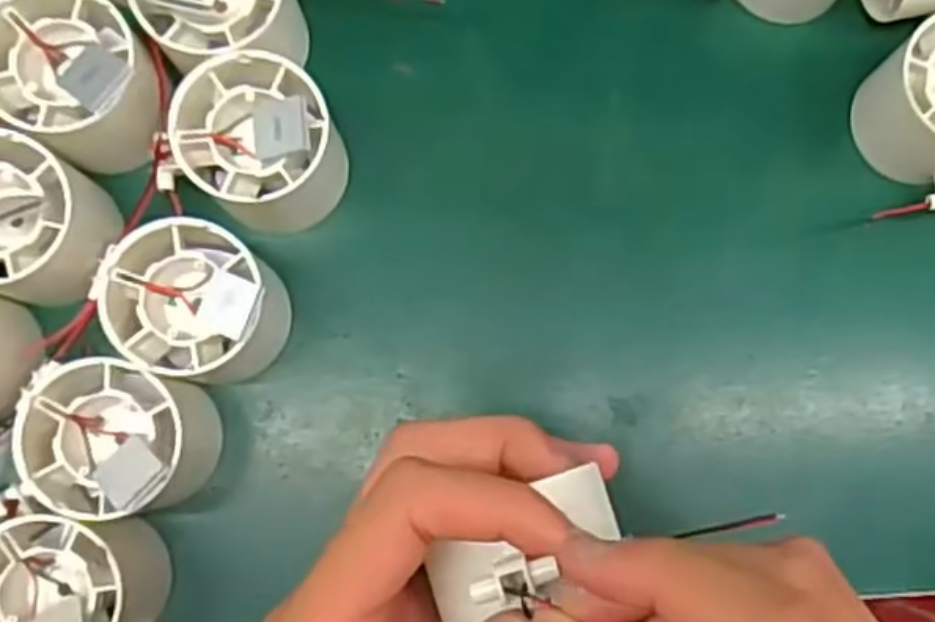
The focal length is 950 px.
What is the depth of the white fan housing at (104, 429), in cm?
34.0
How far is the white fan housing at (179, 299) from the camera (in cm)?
34.7
